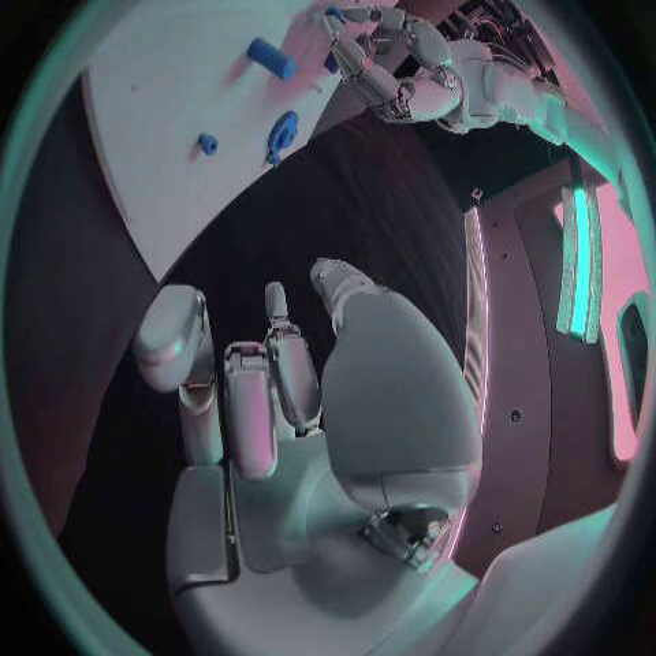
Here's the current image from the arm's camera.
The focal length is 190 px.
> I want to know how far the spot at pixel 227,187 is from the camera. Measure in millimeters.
213 mm.
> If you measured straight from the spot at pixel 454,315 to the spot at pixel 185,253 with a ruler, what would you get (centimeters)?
199.1 cm.
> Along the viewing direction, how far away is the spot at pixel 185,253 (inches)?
8.2 in.
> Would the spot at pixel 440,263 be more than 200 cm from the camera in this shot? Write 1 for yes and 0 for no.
0
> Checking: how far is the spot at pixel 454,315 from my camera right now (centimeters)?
154.8 cm.
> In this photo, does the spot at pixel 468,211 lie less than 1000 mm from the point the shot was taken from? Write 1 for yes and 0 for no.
0
